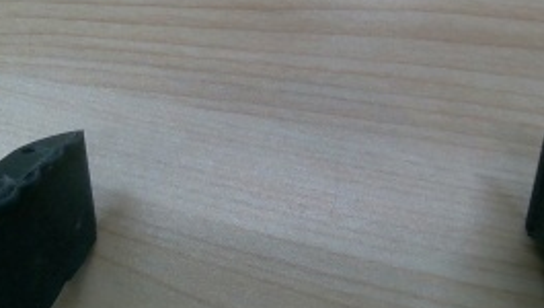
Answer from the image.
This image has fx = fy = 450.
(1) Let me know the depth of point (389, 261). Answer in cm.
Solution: roughly 12.3 cm
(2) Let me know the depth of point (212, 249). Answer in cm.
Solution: roughly 12.6 cm
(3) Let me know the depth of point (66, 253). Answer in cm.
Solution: roughly 8.7 cm
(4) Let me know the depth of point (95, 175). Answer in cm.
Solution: roughly 13.5 cm
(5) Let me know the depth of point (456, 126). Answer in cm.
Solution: roughly 13.4 cm
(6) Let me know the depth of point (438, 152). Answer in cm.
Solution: roughly 13.2 cm
